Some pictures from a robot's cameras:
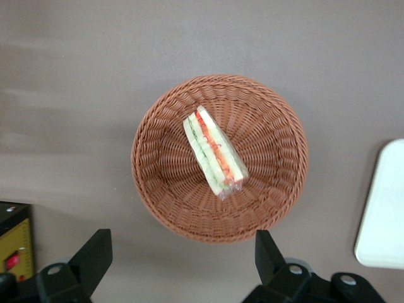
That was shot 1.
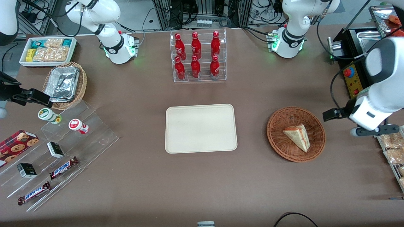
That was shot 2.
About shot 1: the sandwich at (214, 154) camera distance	35.8 cm
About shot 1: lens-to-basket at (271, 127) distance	43.2 cm
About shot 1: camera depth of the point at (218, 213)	47.7 cm
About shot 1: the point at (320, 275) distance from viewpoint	51.9 cm
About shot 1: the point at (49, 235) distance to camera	50.6 cm
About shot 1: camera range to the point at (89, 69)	42.6 cm
